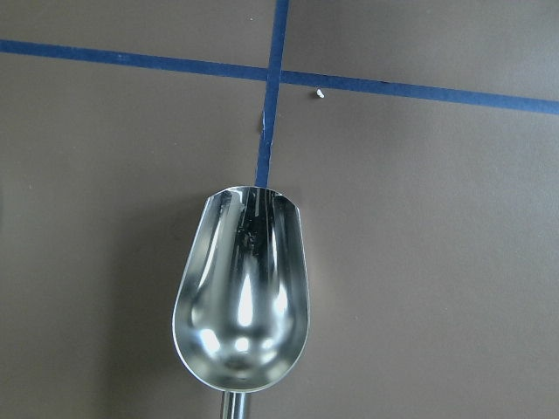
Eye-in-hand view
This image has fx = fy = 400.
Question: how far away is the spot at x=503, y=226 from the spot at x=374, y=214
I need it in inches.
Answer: 4.1 inches.

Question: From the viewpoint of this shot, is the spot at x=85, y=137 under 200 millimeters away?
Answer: No.

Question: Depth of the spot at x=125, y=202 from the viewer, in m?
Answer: 0.324 meters.

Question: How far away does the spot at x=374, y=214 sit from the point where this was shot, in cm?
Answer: 32.4 centimeters.

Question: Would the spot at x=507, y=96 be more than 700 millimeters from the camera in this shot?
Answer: No.

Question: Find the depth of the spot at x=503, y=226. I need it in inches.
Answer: 12.7 inches.

